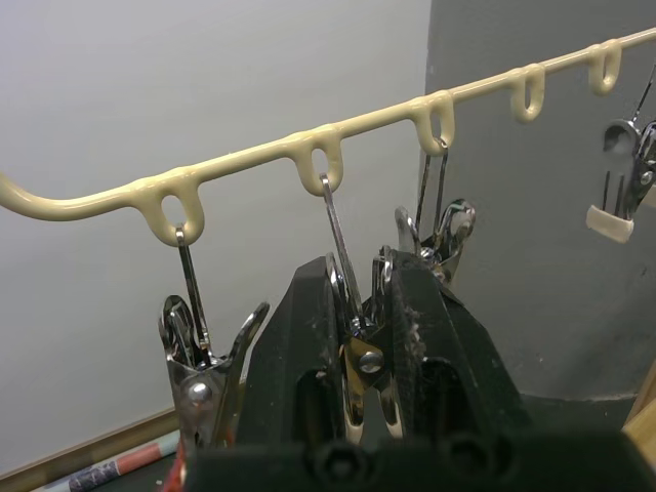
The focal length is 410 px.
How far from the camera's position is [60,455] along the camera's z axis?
840mm

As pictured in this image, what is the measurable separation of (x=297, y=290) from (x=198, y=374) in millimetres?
51

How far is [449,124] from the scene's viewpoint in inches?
6.37

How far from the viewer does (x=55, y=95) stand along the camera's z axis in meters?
0.638

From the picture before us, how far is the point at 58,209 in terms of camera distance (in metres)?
0.111

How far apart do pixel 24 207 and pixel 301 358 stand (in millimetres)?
96

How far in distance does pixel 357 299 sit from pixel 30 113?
0.746 m

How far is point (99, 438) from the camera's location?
0.883 meters

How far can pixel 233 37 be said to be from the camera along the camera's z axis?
0.742 meters

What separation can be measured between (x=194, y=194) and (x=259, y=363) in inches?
2.65

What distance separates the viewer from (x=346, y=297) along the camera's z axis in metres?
0.099

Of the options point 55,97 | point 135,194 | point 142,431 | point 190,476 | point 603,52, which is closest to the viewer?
point 190,476

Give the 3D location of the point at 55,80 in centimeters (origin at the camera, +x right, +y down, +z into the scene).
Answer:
(-43.7, -25.7, 63.2)

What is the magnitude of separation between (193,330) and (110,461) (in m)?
0.975

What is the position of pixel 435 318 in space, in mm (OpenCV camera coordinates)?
(19, 14, 72)

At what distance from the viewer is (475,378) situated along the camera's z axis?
0.061 meters

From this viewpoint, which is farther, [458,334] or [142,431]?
[142,431]

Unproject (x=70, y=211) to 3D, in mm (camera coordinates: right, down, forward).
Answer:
(-73, -8, 111)

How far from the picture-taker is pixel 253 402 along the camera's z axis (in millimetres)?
61

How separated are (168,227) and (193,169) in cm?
1.9

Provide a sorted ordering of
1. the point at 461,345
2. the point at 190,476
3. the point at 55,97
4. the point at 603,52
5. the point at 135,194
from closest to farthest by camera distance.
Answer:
the point at 190,476
the point at 461,345
the point at 135,194
the point at 603,52
the point at 55,97

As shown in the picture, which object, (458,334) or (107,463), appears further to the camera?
(107,463)

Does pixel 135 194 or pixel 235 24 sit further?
pixel 235 24
